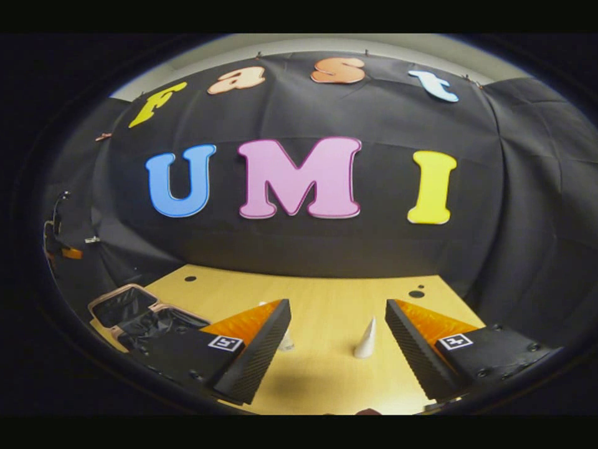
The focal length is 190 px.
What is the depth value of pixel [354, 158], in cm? 49 cm.
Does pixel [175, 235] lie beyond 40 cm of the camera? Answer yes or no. Yes.
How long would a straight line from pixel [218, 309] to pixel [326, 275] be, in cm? 40 cm.
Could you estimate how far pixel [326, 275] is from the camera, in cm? 64 cm.
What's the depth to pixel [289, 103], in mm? 453 mm.
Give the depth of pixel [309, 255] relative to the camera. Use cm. 62 cm.
